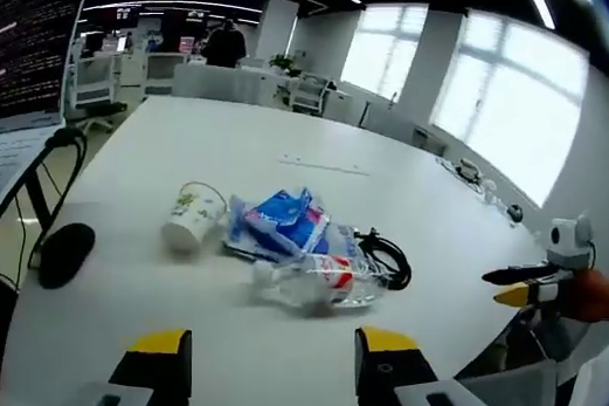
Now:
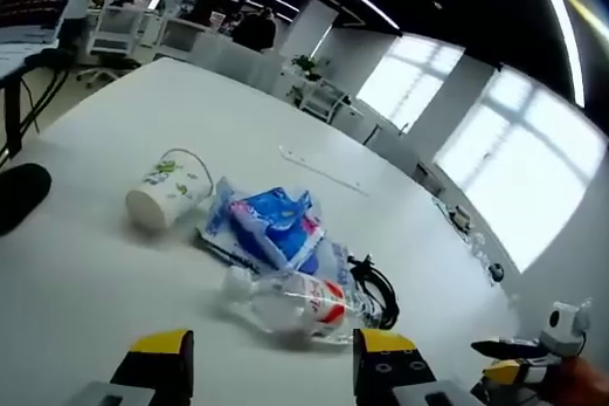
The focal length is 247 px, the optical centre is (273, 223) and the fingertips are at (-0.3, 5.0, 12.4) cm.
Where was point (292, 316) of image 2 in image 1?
[311, 289]
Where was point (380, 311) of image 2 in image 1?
[388, 272]
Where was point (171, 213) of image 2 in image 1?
[199, 234]
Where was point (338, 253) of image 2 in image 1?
[344, 232]
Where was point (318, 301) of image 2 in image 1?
[328, 272]
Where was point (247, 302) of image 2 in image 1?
[274, 286]
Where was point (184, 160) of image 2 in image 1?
[198, 190]
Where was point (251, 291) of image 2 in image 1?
[276, 278]
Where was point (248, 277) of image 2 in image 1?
[271, 267]
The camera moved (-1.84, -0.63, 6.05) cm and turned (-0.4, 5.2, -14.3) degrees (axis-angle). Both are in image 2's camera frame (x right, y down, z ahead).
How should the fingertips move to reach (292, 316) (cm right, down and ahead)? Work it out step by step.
In image 1: (311, 289)
Lens distortion: too large to triangulate
Depth by eye: about 21.0 cm
Right of the camera: about 1.7 cm
Down from the camera: about 8.3 cm
From the fingertips = (right, down, depth) - fingertips = (1.7, 8.3, 21.0) - (-0.3, 5.0, 12.4) = (2.0, 3.3, 8.6) cm
Between the fingers? no
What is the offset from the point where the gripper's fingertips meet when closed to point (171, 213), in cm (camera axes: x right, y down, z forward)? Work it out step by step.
In image 1: (199, 234)
Lens distortion: small
Corrected for the turn = (199, 234) rotated by (0.4, -5.2, 14.3) degrees = (174, 211)
Shift in x = 174 - 171 = 3 px, too small to triangulate
Depth by eye: about 21.4 cm
Right of the camera: about -9.4 cm
Down from the camera: about -0.9 cm
From the fingertips = (right, down, depth) - fingertips = (-9.4, -0.9, 21.4) - (-0.3, 5.0, 12.4) = (-9.1, -5.9, 9.0) cm
Between the fingers? no
